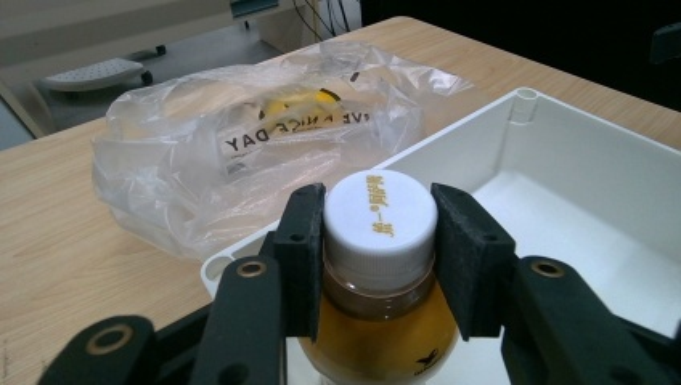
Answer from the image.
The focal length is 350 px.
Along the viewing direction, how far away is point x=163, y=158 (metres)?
about 0.247 m

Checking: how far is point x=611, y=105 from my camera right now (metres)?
about 0.425 m

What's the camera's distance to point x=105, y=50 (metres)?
about 1.190 m

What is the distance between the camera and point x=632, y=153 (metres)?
about 0.253 m

